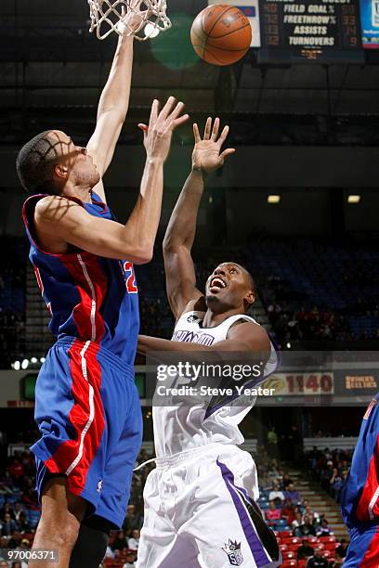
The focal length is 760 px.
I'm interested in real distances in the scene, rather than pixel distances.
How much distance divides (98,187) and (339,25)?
8004 millimetres

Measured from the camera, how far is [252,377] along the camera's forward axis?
3803mm

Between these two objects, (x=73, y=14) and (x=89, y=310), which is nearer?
(x=89, y=310)

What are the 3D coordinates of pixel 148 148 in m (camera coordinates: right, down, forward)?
(-0.14, -0.47, 2.67)

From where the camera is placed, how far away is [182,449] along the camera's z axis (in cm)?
347

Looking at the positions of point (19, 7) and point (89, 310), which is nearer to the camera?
point (89, 310)

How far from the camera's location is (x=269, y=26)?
32.7 ft

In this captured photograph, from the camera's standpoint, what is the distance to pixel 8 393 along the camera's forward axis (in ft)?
40.4

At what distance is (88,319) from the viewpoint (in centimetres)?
248

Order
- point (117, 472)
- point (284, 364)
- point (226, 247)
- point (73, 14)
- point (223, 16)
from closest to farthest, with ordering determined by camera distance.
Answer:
1. point (117, 472)
2. point (223, 16)
3. point (284, 364)
4. point (73, 14)
5. point (226, 247)

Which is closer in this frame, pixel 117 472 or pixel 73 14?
pixel 117 472

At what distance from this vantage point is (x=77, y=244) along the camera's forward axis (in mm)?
2443

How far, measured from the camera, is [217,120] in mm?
3908

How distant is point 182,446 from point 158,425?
17 centimetres

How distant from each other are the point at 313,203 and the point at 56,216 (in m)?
17.9

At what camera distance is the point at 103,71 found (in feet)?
51.9

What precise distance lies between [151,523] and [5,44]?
12772 millimetres

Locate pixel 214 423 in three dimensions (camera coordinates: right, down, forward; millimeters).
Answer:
(113, 644, 3516)

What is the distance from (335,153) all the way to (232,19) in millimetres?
11788

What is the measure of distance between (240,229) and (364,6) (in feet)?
32.6

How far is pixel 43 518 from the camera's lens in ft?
7.19

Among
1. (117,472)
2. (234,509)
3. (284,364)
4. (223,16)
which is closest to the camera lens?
(117,472)

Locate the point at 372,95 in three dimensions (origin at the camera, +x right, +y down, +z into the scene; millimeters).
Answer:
(4081, -4205, 16984)
